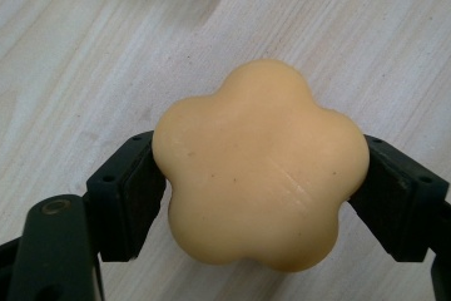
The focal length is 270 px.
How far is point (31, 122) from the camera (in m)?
0.126
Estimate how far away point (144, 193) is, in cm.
7.9
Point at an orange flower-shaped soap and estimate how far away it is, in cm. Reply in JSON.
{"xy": [261, 156], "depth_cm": 7.5}
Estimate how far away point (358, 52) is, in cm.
12.6
